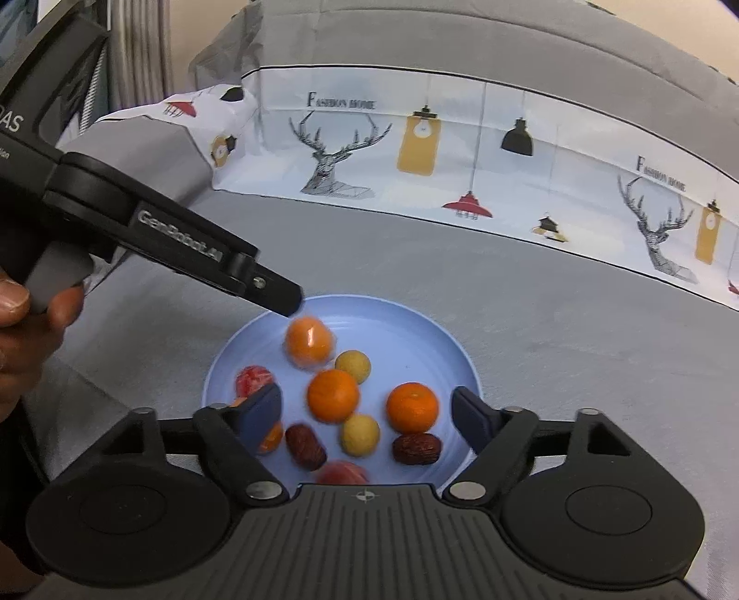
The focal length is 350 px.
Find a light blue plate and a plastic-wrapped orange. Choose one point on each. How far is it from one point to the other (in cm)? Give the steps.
Light blue plate: pixel (406, 346), depth ≈ 29.7 cm
Plastic-wrapped orange: pixel (309, 340), depth ≈ 26.6 cm
Gap across the image ≈ 8.0 cm
Depth gap = 29.7 − 26.6 = 3.1 cm
Straight-line distance = √(gap across the image² + depth gap²) = √(8.0² + 3.1²) = 8.6 cm
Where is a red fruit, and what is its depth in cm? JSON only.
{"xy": [252, 378], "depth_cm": 23.5}
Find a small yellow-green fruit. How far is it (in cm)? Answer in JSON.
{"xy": [360, 430], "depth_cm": 21.7}
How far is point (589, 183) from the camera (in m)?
0.486
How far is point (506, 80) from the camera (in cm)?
46.5
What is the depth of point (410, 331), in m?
0.301
